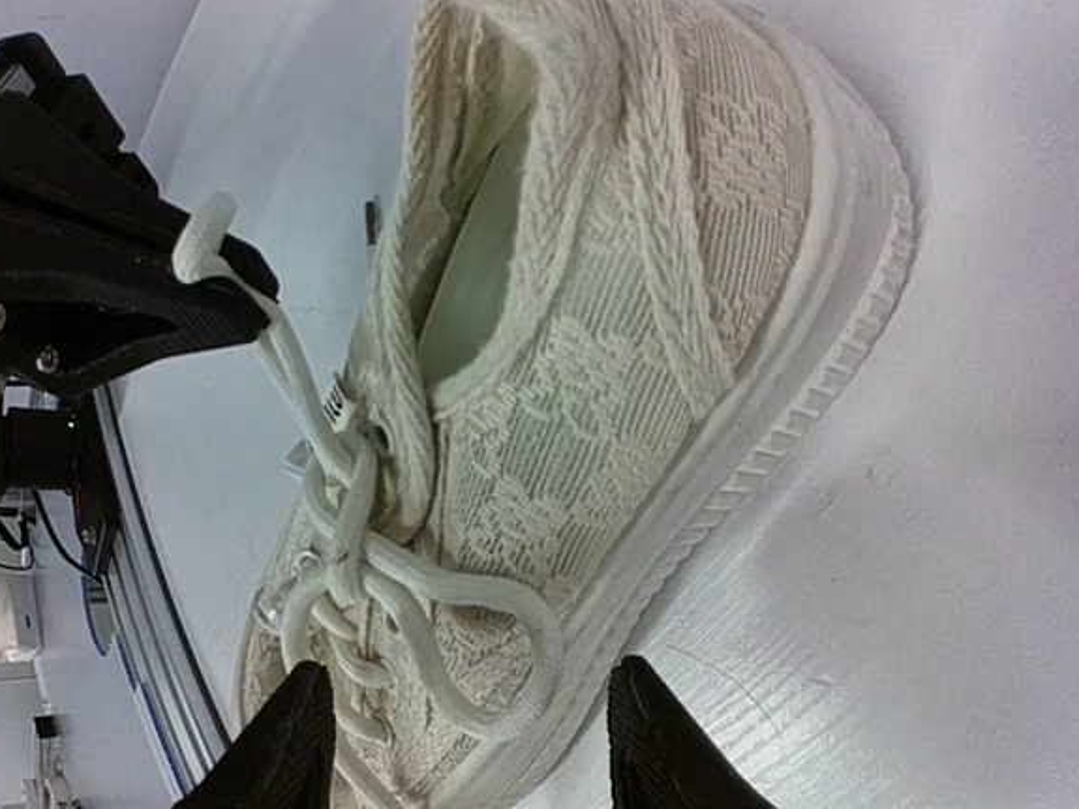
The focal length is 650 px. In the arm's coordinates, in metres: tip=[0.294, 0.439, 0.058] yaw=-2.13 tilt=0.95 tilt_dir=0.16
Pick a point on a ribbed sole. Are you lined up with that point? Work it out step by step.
Ribbed sole: at (843, 288)
Going straight down, the gripper lands at: (530, 667)
Error right in the image ≈ 0.052 m
Error up in the image ≈ 0.060 m
Image right, in the arm's axes = (cos(yaw), sin(yaw)) = (cos(-2.13), sin(-2.13)) = (-0.531, -0.848)
Image up, in the arm's axes = (-sin(yaw), cos(yaw)) = (0.848, -0.531)
Move = error right × image right + error up × image up = 0.052 × (-0.531, -0.848) + 0.060 × (0.848, -0.531) = (0.023, -0.076) m
Goal = tip + move = (0.294, 0.439) + (0.023, -0.076) = (0.317, 0.363) m
Length of the move = √(0.023² + (-0.076)²) = 0.079 m
Lined up (within 0.02 m)? 0.079 ≥ 0.02, so no
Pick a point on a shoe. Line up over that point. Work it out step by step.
Shoe: at (646, 244)
Going straight down, the gripper lands at: (530, 667)
Error right in the image ≈ 0.036 m
Error up in the image ≈ 0.060 m
Image right, in the arm's axes = (cos(yaw), sin(yaw)) = (cos(-2.13), sin(-2.13)) = (-0.531, -0.848)
Image up, in the arm's axes = (-sin(yaw), cos(yaw)) = (0.848, -0.531)
Move = error right × image right + error up × image up = 0.036 × (-0.531, -0.848) + 0.060 × (0.848, -0.531) = (0.032, -0.062) m
Goal = tip + move = (0.294, 0.439) + (0.032, -0.062) = (0.326, 0.377) m
Length of the move = √(0.032² + (-0.062)²) = 0.070 m
Already lined up (within 0.02 m)? 0.070 ≥ 0.02, so no
